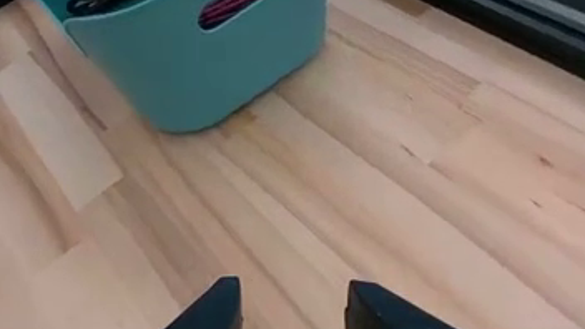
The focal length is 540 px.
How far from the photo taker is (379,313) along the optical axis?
0.088 meters

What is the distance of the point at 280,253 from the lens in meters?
0.311

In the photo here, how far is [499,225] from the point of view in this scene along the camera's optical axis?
0.298m

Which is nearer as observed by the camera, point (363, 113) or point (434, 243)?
point (434, 243)

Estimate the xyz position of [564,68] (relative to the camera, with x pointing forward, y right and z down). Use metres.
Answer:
(0.355, 0.168, -0.059)

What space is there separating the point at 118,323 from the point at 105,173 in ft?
0.384

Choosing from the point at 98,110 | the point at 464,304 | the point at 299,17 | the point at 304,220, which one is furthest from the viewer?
the point at 98,110

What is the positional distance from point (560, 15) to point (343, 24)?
0.146 m

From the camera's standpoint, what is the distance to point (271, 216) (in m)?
0.327

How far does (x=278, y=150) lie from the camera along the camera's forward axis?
0.358 meters

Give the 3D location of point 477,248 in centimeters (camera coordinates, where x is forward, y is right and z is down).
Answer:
(29.2, 9.7, 4.5)

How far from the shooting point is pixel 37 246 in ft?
1.134

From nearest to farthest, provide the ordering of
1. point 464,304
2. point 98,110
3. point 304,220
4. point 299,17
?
point 464,304, point 304,220, point 299,17, point 98,110

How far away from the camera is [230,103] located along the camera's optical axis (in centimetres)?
37.1

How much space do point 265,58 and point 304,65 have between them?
0.046m

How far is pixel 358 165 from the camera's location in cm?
33.9

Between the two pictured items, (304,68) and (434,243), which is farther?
(304,68)

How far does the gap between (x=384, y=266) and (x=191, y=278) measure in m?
0.110

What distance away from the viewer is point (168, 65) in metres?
0.319

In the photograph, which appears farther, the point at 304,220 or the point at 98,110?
the point at 98,110

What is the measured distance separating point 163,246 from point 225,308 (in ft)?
0.829

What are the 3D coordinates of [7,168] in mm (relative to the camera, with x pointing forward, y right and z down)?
(398, -218, 3)

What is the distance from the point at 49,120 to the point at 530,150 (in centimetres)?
34.8
